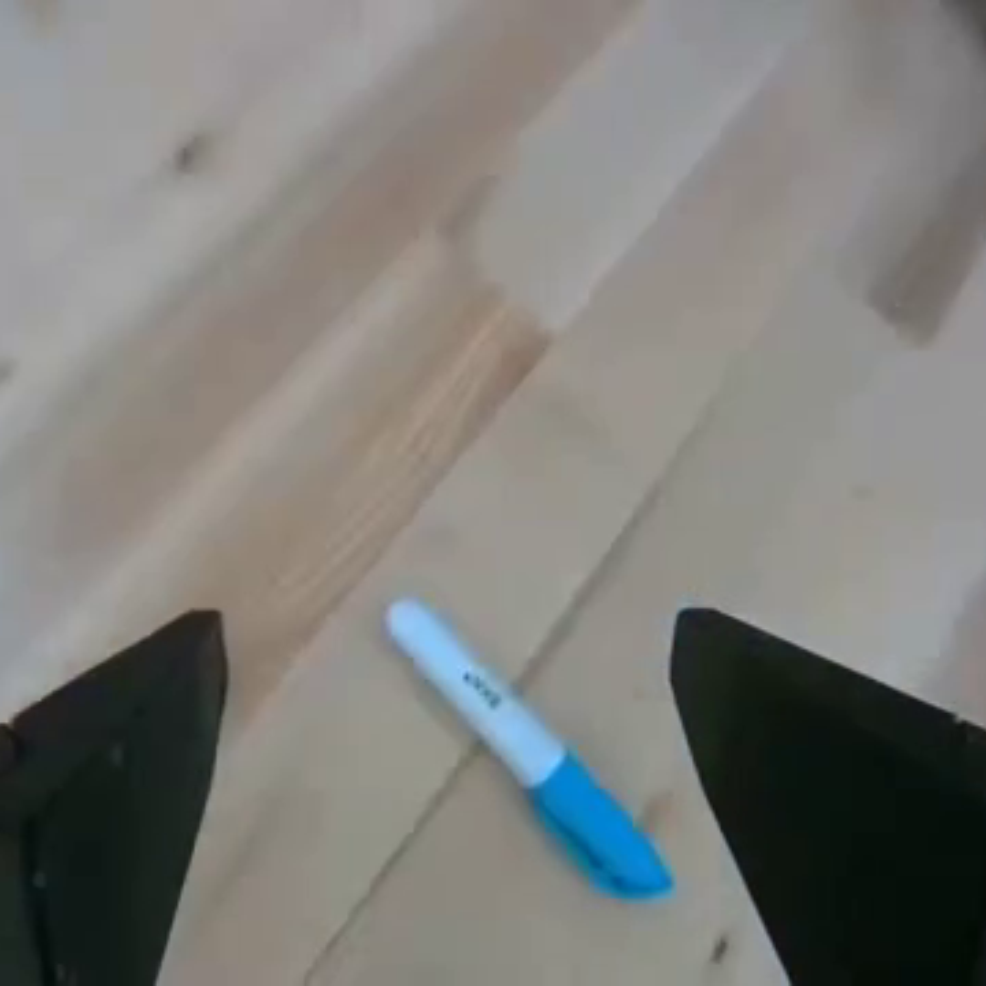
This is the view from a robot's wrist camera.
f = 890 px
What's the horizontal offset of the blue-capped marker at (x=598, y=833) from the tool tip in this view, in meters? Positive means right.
+0.039
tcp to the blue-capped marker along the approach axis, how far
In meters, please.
0.063
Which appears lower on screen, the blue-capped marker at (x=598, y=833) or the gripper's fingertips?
the blue-capped marker at (x=598, y=833)
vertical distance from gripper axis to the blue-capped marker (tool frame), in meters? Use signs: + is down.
+0.082
